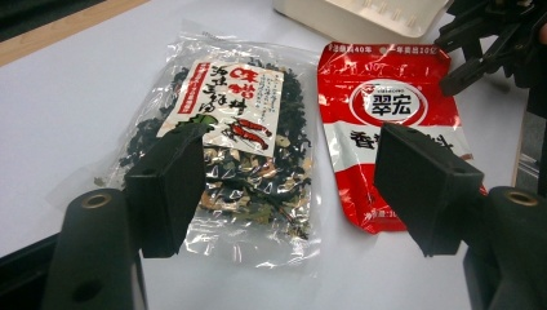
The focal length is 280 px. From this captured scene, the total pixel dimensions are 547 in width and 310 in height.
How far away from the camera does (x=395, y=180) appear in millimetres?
94

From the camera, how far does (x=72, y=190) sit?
0.208 meters

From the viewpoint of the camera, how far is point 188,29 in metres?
0.354

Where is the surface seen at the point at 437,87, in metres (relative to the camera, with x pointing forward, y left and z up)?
(0.321, -0.190, 0.078)

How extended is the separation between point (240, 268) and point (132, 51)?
285 millimetres

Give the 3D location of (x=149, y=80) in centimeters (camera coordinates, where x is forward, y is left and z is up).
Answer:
(31.0, 13.8, 8.3)

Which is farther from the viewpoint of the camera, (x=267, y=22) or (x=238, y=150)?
(x=267, y=22)

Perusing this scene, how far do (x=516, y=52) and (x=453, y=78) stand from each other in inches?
2.22

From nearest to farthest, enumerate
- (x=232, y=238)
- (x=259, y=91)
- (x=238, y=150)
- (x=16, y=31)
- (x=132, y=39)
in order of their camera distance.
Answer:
(x=232, y=238), (x=238, y=150), (x=259, y=91), (x=132, y=39), (x=16, y=31)

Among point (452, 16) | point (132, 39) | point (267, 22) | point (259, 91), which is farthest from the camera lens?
point (452, 16)

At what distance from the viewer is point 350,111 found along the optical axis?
0.308 meters

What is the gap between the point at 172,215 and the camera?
0.261 feet

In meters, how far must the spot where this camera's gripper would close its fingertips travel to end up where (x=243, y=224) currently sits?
0.122

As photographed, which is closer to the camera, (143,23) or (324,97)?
(324,97)

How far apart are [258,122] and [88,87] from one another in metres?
0.191

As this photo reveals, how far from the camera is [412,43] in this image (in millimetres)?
326

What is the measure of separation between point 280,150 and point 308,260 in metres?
0.093

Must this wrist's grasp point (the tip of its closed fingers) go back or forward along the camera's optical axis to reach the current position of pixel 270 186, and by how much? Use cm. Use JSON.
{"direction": "forward", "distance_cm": 11.9}

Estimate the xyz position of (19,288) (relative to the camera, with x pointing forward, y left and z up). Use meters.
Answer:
(0.061, 0.056, -0.029)

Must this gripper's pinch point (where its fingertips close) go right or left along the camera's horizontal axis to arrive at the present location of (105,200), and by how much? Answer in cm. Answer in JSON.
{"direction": "left", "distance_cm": 5.0}

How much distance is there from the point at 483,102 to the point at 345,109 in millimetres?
195

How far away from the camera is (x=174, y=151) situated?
88mm

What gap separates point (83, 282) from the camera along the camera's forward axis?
51 mm

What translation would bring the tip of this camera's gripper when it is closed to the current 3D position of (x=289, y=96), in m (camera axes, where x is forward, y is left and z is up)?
(0.185, -0.012, 0.057)

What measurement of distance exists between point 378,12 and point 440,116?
0.230 meters

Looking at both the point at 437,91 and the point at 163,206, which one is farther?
the point at 437,91

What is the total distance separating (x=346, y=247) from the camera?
8.90 inches
